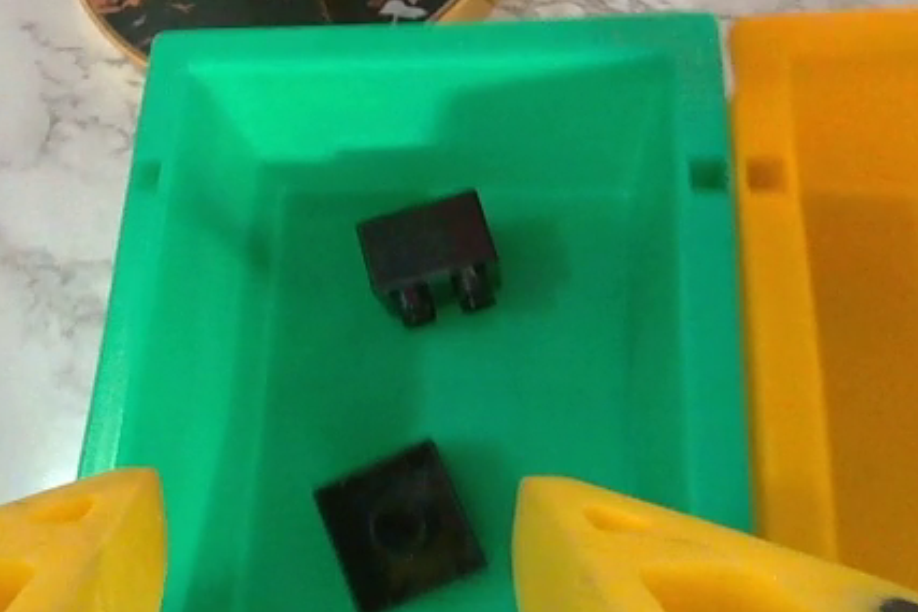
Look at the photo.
How far is it, along the gripper's heading, from the fingertips to the green bin located at 228,314?
(a) 0.109 meters (b) 0.056 meters (c) 0.028 meters (d) 0.213 meters
(a)
What's the sideways correction so the jaws line up with the green bin located at 228,314?
(a) left: 0.028 meters (b) right: 0.028 meters
(a)
